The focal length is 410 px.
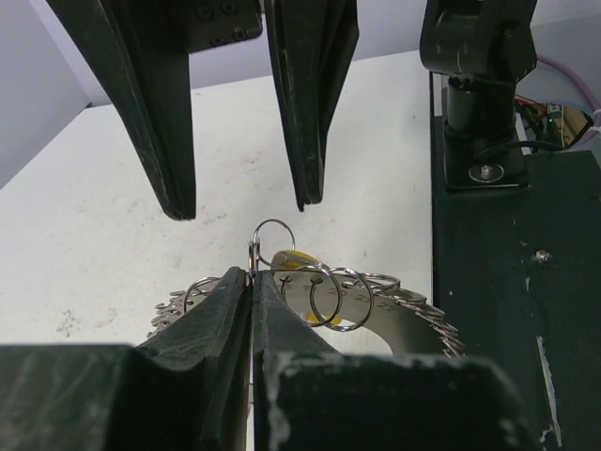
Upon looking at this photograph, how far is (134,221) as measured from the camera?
0.50 m

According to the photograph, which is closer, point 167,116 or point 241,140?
point 167,116

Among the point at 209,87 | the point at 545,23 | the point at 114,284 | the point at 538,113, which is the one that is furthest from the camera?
the point at 209,87

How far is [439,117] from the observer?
501 millimetres

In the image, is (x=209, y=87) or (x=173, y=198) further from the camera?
(x=209, y=87)

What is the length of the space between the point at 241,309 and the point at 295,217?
12.86 inches

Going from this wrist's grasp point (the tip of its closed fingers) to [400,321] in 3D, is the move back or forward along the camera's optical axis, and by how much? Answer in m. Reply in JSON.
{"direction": "forward", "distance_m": 0.025}

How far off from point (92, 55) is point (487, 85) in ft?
1.23

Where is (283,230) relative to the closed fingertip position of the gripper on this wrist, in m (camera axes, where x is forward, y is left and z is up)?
(0.275, 0.001, 0.013)

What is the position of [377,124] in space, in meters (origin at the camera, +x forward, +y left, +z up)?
(0.527, -0.096, 0.128)

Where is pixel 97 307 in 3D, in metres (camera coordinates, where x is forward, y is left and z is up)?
(0.405, 0.212, -0.086)

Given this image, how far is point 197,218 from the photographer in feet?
1.55

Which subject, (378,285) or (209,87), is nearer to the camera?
(378,285)

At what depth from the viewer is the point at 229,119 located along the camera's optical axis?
2.092 feet

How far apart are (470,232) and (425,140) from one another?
0.501ft

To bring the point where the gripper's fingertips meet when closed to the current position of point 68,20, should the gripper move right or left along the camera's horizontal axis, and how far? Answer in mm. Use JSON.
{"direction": "left", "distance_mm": 50}

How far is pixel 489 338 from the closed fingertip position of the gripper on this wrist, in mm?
219

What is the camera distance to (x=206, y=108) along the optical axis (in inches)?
27.24

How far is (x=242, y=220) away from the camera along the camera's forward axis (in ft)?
1.48

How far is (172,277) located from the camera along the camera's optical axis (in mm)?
411

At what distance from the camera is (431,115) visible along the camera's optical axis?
0.51 meters

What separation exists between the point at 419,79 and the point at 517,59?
0.23m

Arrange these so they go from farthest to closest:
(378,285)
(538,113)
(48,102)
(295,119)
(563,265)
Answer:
(48,102) → (538,113) → (563,265) → (378,285) → (295,119)

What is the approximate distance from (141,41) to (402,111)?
0.46 metres

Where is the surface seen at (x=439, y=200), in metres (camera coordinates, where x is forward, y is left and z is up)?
(0.403, -0.132, 0.024)

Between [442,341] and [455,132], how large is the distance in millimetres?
324

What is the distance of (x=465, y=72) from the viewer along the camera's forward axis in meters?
0.38
